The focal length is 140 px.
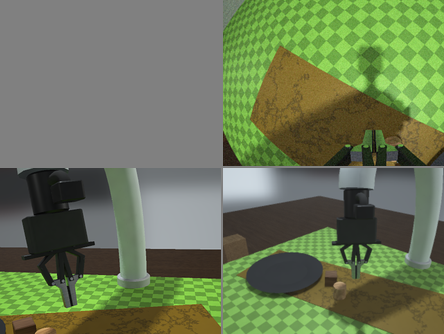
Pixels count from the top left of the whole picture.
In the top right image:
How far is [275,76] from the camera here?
1.005 ft

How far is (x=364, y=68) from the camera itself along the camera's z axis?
0.247m

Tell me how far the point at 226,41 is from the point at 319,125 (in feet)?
1.547

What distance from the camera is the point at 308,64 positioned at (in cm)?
28.2

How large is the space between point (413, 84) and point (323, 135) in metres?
0.192

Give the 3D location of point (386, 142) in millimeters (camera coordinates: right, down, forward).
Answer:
(80, 97, 200)

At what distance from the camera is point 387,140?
0.208 metres

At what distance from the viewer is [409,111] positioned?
0.214 m

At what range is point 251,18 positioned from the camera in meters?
0.377

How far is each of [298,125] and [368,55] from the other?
0.646 ft

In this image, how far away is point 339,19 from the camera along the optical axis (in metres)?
0.275

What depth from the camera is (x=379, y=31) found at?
246 millimetres

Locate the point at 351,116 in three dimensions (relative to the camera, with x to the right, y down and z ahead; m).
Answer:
(0.031, 0.060, 0.243)

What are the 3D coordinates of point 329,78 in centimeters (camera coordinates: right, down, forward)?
(-0.7, -0.8, 26.4)

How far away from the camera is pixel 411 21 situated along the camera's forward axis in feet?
0.749
